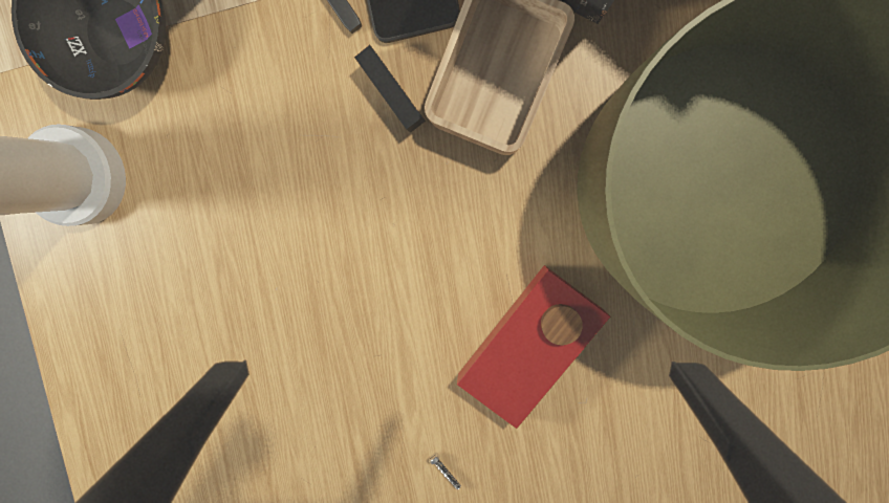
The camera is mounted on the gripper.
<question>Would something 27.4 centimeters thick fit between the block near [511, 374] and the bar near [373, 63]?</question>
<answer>No</answer>
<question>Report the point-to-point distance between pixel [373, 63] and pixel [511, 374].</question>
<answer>Approx. 28.3 centimeters</answer>
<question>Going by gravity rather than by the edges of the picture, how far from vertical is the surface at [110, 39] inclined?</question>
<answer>Approx. 90°</answer>
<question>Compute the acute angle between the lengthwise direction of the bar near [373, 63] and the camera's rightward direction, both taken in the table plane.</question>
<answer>Approx. 54°</answer>
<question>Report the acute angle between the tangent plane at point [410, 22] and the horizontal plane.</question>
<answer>Approx. 0°</answer>
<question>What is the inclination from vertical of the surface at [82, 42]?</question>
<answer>Approx. 64°</answer>
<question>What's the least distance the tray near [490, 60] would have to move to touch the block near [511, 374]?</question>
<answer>Approx. 10.0 centimeters</answer>
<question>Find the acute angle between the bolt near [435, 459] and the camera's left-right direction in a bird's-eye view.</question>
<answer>Approx. 51°</answer>
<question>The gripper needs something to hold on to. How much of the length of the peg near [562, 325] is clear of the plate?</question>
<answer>Approx. 0.9 centimeters</answer>
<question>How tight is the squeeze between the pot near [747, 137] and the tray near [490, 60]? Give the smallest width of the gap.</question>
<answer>Approx. 4.6 centimeters</answer>
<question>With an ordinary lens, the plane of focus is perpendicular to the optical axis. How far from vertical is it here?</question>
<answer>Approx. 81°</answer>
